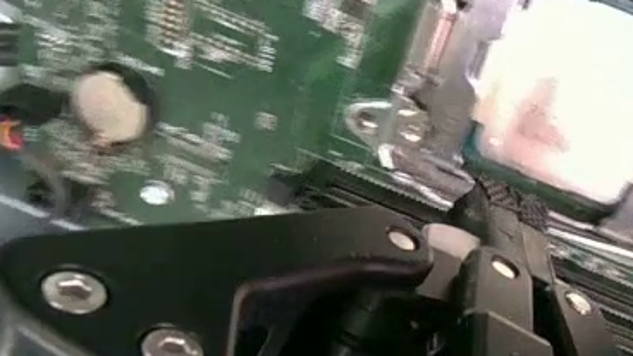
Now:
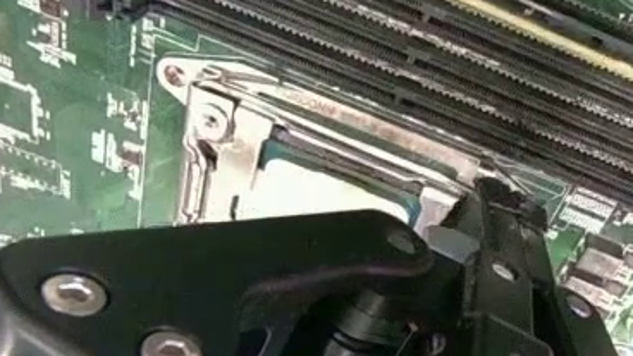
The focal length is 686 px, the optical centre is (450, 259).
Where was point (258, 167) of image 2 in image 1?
[519, 4]
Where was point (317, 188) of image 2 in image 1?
[588, 26]
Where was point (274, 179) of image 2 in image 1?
[535, 16]
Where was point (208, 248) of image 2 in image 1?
on the gripper
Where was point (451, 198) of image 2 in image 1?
out of view
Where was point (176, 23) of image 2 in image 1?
out of view
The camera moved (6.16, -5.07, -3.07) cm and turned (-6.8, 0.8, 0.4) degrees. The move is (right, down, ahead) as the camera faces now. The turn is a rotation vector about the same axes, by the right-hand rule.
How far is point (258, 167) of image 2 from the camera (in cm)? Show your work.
Same point in image 1: (519, 4)
Lens distortion: small
With the camera's turn undone = (519, 4) rotated by (6.8, -0.8, -0.4) degrees = (511, -93)
Parallax in y = -93 − 167 = -260 px
Pixels from centre = -93 − 259 = -352 px
Depth = (focal length × move down − pixels from centre × move ahead) ÷ parallax = (686 × (-5.07) − (-352) × (-3.07)) ÷ (-260) = (-3478.02 − 1080.64) ÷ (-260) = -4558.66 ÷ (-260) = 17.5 cm
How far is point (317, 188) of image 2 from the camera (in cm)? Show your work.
Same point in image 1: (588, 26)
Lens distortion: small
With the camera's turn undone = (588, 26) rotated by (6.8, -0.8, -0.4) degrees = (583, -69)
Parallax in x = 583 − 317 = 266 px
Pixels from centre = 583 − 450 = 133 px
Depth = (focal length × move right − pixels from centre × move ahead) ÷ parallax = (686 × 6.16 − 133 × (-3.07)) ÷ 266 = (4225.76 − (-408.31)) ÷ 266 = 4634.07 ÷ 266 = 17.4 cm
